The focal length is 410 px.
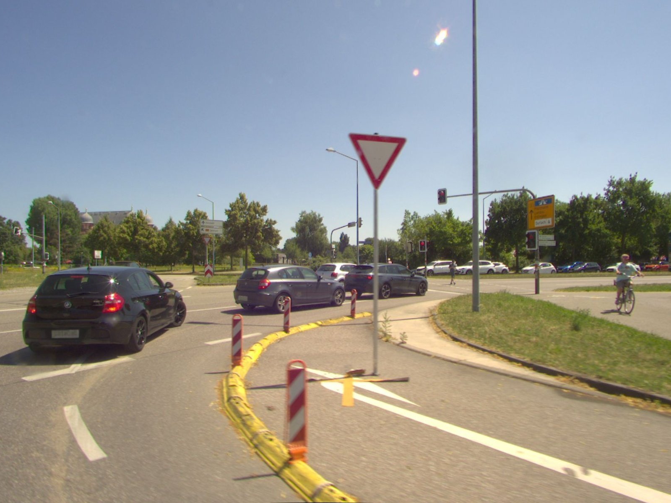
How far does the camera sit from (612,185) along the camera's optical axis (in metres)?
63.1

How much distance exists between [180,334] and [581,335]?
8.38m

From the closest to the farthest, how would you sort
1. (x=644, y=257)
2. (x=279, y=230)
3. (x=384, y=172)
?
(x=384, y=172) < (x=279, y=230) < (x=644, y=257)

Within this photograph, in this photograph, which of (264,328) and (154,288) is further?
(264,328)

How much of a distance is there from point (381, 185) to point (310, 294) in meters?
7.93

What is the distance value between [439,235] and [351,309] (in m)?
40.5

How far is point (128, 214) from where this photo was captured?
203ft

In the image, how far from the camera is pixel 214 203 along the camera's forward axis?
55942 millimetres

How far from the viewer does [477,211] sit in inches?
473

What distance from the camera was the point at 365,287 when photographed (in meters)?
16.6

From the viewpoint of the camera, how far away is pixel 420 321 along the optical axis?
416 inches

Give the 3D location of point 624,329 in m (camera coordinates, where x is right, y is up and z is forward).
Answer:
(6.55, -1.71, 9.59)

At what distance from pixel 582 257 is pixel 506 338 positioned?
227ft

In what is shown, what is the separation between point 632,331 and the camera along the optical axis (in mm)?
9328

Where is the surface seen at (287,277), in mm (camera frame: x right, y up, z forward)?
(-1489, -761, 12552)

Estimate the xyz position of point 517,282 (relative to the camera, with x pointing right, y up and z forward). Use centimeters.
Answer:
(1386, -231, 3196)

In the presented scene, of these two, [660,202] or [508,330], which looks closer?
[508,330]

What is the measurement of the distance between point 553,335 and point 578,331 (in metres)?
1.29

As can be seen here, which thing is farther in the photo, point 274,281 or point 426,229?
point 426,229

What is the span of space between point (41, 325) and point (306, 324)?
5.69 metres

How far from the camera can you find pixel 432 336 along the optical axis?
859cm

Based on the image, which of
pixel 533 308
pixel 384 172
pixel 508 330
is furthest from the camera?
pixel 533 308

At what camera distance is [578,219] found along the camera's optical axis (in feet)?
190
